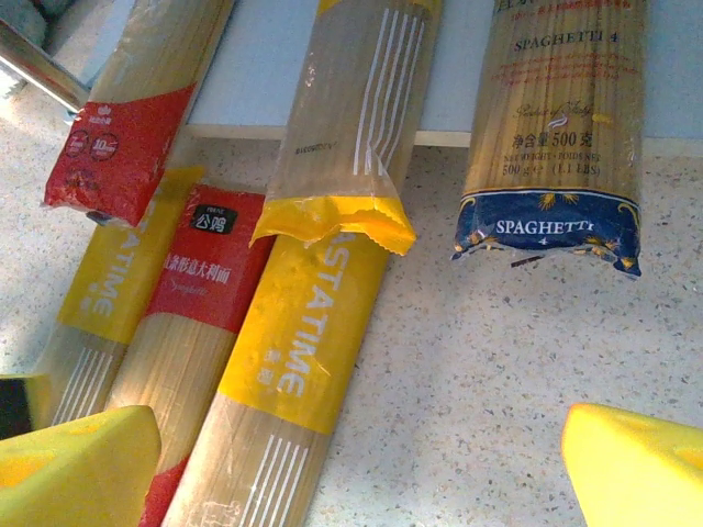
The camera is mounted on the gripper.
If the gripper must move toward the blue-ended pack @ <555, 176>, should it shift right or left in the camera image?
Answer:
right
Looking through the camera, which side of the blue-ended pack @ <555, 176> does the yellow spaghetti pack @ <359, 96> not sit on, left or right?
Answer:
right
